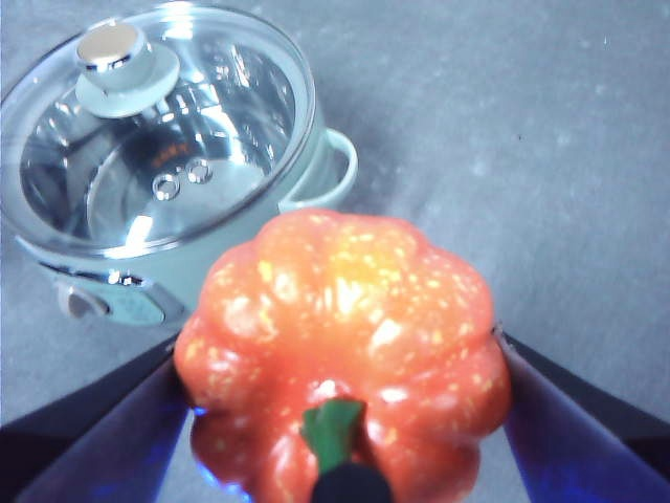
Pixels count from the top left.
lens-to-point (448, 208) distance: 44 cm
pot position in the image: (127, 272)
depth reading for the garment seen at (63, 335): garment not found
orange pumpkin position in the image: (345, 357)
